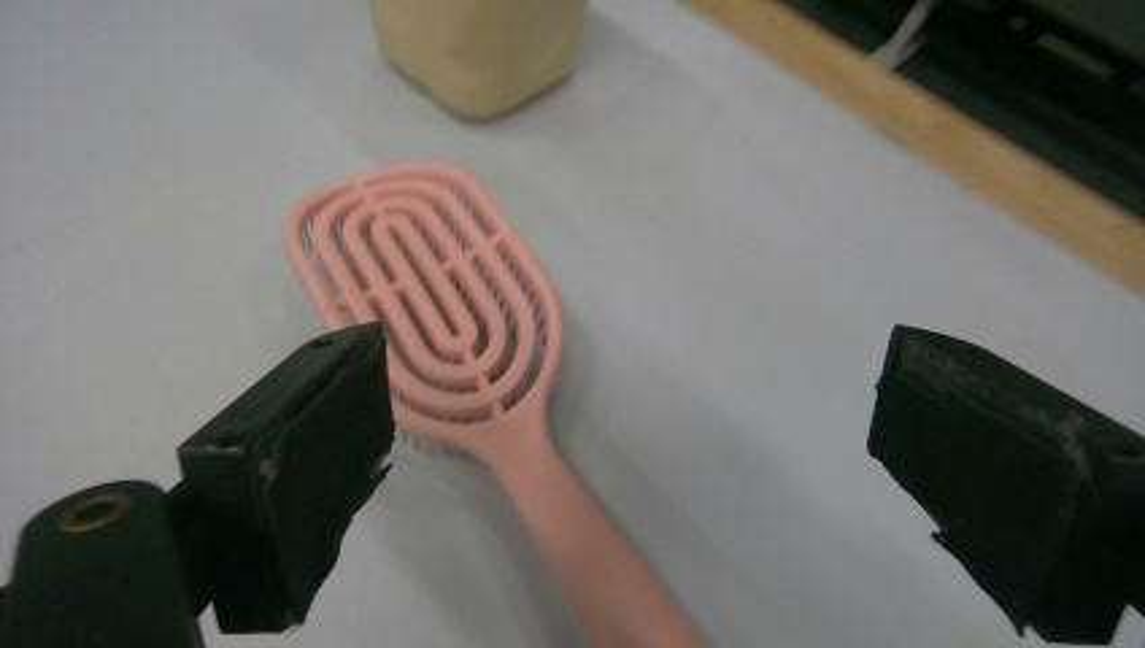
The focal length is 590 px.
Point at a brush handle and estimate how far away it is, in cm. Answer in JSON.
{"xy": [625, 611], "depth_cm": 16.1}
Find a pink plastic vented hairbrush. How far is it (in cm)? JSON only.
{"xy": [411, 257], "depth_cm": 20.9}
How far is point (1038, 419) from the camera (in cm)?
6.6
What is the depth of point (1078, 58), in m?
1.59
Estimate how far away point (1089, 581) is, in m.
0.06
